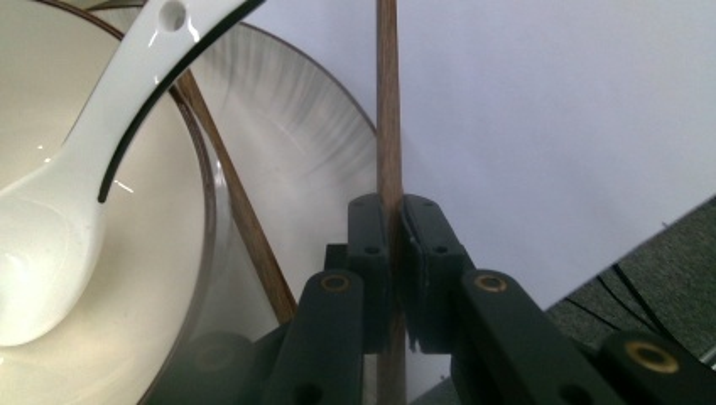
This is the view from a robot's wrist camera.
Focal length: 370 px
i need the depth for the spot at pixel x=142, y=216
A: 7.7 centimetres
B: 12.3 centimetres
C: 4.9 centimetres

B: 12.3 centimetres

Range to the spot at pixel x=333, y=172?
A: 20.3 centimetres
B: 14.0 centimetres

B: 14.0 centimetres

the depth at the spot at pixel x=159, y=226?
A: 3.4 centimetres
B: 12.4 centimetres
C: 6.5 centimetres

B: 12.4 centimetres

